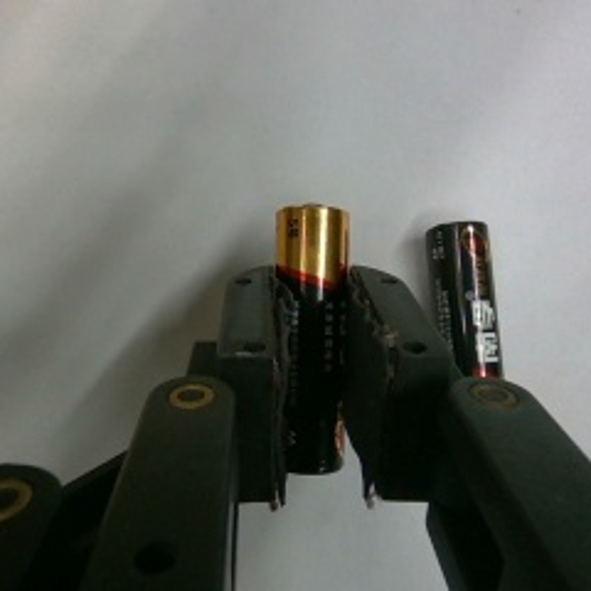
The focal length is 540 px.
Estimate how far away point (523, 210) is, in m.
0.13
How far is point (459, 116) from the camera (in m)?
0.14
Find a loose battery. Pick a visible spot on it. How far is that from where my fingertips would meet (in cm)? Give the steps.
Where the fingertips would meet: pixel (306, 331), depth ≈ 11.4 cm
Loose battery: pixel (464, 301), depth ≈ 11.7 cm
Forward = object depth - fingertip depth = 11.7 - 11.4 = 0.3 cm
Right of the fingertips ≈ 3.5 cm
Down from the fingertips ≈ -0.6 cm
Distance = sqrt(forward^2 + right^2 + down^2) = sqrt(0.3^2 + 3.5^2 + (-0.6)^2) = 3.6 cm
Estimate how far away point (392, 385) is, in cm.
7.1
